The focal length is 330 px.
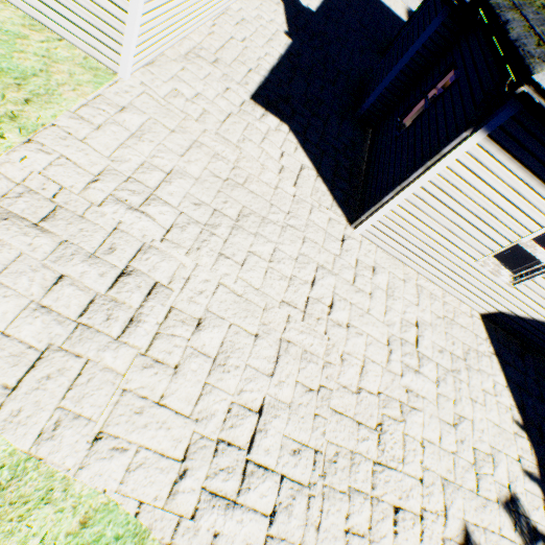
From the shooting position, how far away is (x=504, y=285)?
650 cm

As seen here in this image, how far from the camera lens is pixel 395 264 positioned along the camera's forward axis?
21.8 feet

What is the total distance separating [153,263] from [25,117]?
2.54m

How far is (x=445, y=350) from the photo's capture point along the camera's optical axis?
6.23 m

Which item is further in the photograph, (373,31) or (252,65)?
(373,31)

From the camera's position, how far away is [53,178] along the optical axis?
4.07 m

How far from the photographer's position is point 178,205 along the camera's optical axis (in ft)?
15.6

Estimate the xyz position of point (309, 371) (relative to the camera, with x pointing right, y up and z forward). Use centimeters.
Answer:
(51, -132, 464)

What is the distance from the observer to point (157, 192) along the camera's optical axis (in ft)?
15.4

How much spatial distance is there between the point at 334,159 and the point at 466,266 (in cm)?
350

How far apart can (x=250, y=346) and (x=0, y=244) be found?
116 inches

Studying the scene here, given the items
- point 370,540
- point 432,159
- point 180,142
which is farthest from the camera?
point 180,142

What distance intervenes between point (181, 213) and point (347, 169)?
4254 mm

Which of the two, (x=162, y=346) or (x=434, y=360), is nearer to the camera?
(x=162, y=346)

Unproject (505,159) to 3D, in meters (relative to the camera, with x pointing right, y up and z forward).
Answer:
(3.35, 1.64, 4.63)

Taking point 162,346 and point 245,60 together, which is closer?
point 162,346

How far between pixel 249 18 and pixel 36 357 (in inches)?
363

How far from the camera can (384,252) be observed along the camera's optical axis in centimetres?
668

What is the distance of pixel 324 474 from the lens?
4.14 m

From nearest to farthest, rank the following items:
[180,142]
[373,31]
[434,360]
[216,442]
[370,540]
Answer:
[216,442] < [370,540] < [180,142] < [434,360] < [373,31]

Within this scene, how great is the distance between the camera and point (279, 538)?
362 centimetres

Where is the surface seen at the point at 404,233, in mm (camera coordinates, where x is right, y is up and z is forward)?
(2482, 756, 6187)

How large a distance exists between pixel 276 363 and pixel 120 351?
1.88 metres
